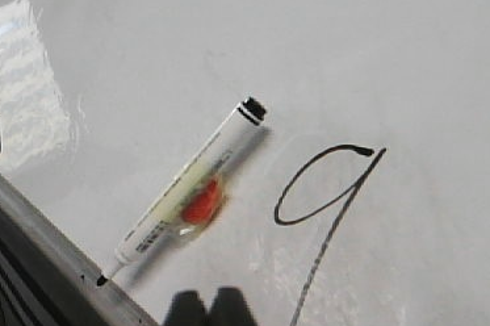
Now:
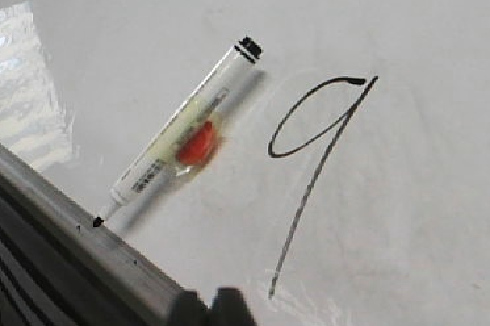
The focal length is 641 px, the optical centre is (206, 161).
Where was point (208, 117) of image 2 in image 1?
[212, 178]
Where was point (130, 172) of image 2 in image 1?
[134, 233]
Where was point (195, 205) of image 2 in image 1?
[200, 265]
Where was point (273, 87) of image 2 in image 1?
[279, 146]
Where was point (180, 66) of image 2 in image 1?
[182, 111]
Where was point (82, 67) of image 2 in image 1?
[81, 100]
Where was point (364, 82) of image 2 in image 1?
[372, 153]
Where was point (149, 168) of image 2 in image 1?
[152, 230]
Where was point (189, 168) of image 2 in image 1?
[194, 228]
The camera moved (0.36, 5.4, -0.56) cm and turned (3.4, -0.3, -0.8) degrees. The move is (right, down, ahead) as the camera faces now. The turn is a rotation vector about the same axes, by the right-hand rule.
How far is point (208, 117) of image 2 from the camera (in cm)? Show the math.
Same point in image 1: (212, 178)
Lens distortion: small
With the camera's turn undone = (212, 178) rotated by (-3.4, 0.3, 0.8) degrees = (215, 216)
Shift in y = 216 - 117 = 99 px
Pixels from centre = 216 - 161 = 55 px
Depth = (focal length × move down - pixels from centre × move ahead) / shift = (641 × 5.4 - 55 × (-0.56)) / 99 = (3461.4 - (-30.8)) / 99 = 3492.2 / 99 = 35.3 cm
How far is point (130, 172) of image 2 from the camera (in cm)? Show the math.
Same point in image 1: (134, 233)
Lens distortion: small
With the camera's turn undone = (134, 233) rotated by (-3.4, 0.3, 0.8) degrees = (136, 271)
Shift in y = 271 - 172 = 99 px
Pixels from centre = 271 - 161 = 110 px
Depth = (focal length × move down - pixels from centre × move ahead) / shift = (641 × 5.4 - 110 × (-0.56)) / 99 = (3461.4 - (-61.6)) / 99 = 3523 / 99 = 35.6 cm
